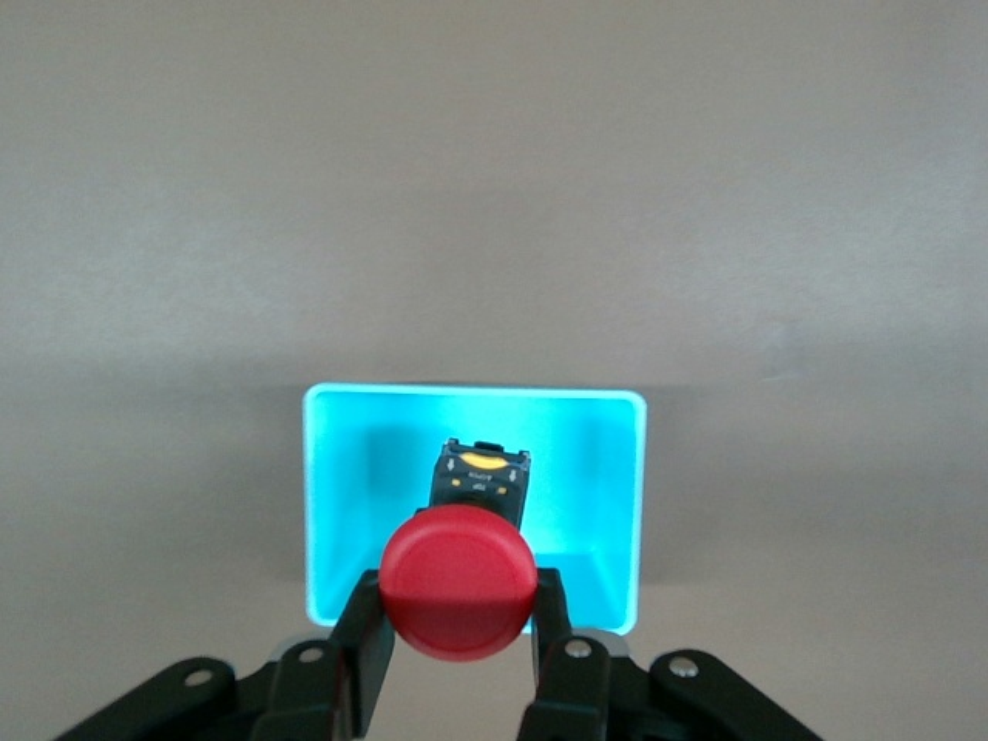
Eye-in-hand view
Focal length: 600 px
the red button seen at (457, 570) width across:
1.5 in
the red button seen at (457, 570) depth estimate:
5.5 in
